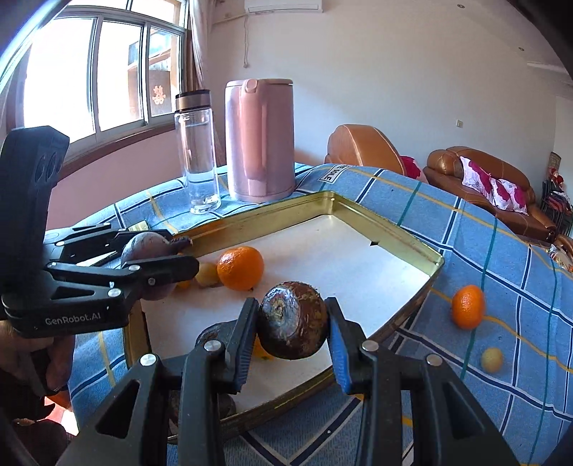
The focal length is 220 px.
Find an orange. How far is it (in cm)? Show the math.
Position in the image: (241, 266)
Endpoints: (216, 268), (263, 268)
Span in the image = 263 - 216 = 47 px
Actual span: about 4.6 cm
Depth = focal length * actual span / span in the image = 220 * 4.6 / 47 = 21.5 cm
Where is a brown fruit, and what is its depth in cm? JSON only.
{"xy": [293, 316], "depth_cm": 9.9}
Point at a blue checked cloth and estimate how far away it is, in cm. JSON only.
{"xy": [462, 237], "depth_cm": 25.3}
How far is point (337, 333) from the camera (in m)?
0.090
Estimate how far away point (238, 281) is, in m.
0.202
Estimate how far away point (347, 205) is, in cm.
29.9
